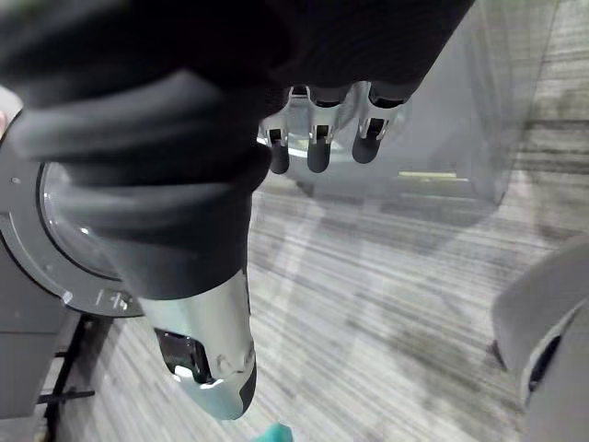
What's the straight distance from the surface at x=151, y=383 over to the surface at x=460, y=211? Measure in mm. Leave out the unit.

1196

how far behind the surface at x=346, y=230, depth-wise, is the surface at x=148, y=406? Measure in mm. Leave out the unit.

356

What's the distance from my viewpoint to the surface at x=137, y=331? Measure in mm. Leave out the unit.

1251

